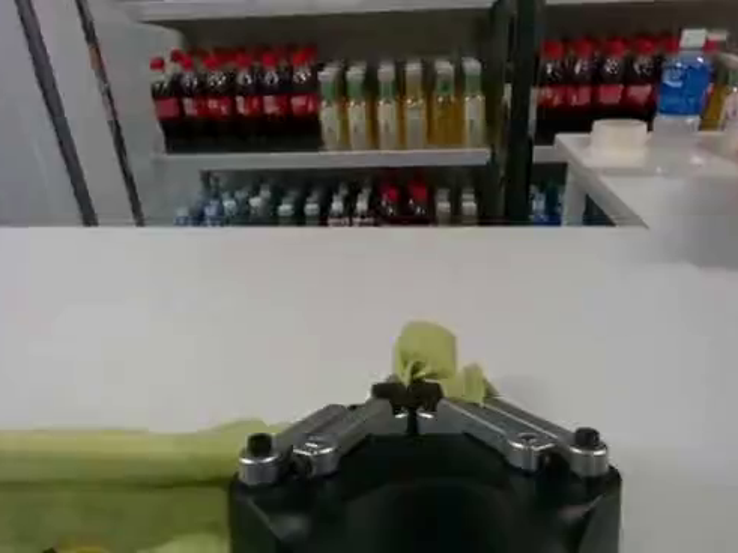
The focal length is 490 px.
camera range to the point at (665, 481) ... 24.9 centimeters
farther from lens, the point at (107, 417) or the point at (508, 35) ... the point at (508, 35)
3D dist the point at (45, 27) to the point at (665, 481) ... 227.4 centimeters
the point at (45, 27) z-depth ... 181.2 centimeters
